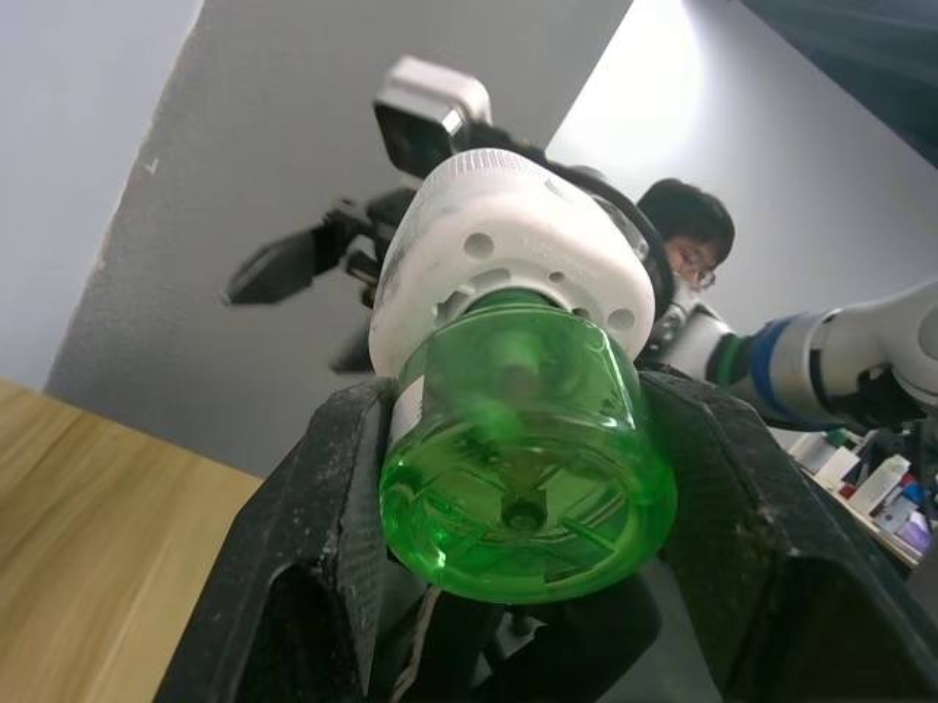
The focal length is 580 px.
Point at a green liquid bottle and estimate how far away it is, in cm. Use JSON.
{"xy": [529, 491], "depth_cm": 8.1}
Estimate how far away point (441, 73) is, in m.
0.216
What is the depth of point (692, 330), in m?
0.363
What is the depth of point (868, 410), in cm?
27.3
